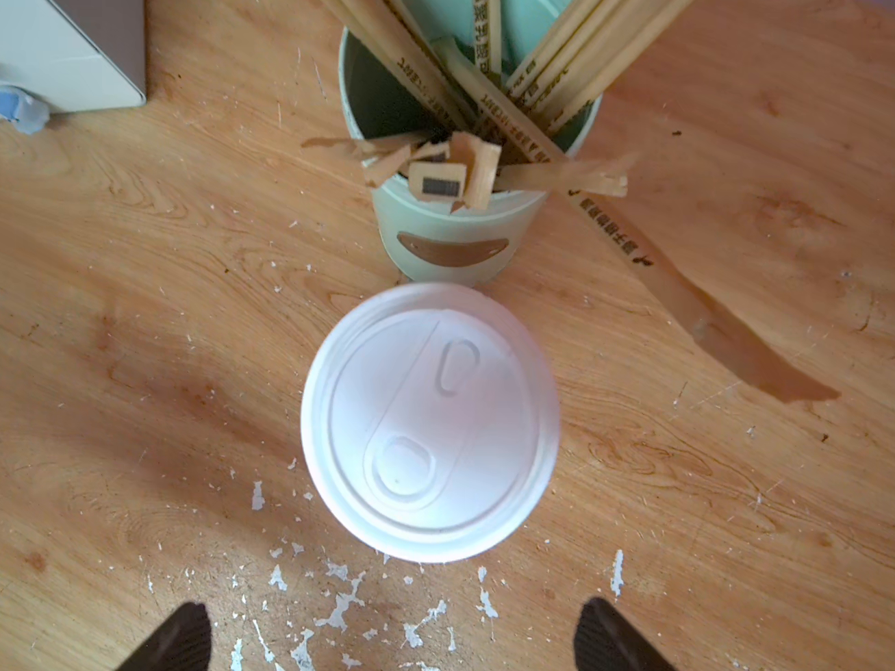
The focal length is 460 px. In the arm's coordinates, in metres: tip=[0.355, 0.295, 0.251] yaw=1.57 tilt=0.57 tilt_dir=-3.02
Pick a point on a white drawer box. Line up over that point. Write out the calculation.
White drawer box: pixel (82, 84)
Where the gripper would land: (411, 548)
Error right in the picture ≈ -0.241 m
Error up in the picture ≈ 0.257 m
Picture right, in the arm's axes = (cos(yaw), sin(yaw)) = (cos(1.57), sin(1.57)) = (0.001, 1.000)
Picture up, in the arm's axes = (-sin(yaw), cos(yaw)) = (-1.000, 0.001)
Move = error right × picture right + error up × picture up = -0.241 × (0.001, 1.000) + 0.257 × (-1.000, 0.001) = (-0.257, -0.241) m
Target = tip + move = (0.355, 0.295) + (-0.257, -0.241) = (0.098, 0.054) m
Length of the move = √((-0.257)² + (-0.241)²) = 0.352 m
Lined up already (within 0.02 m)? 0.352 ≥ 0.02, so no
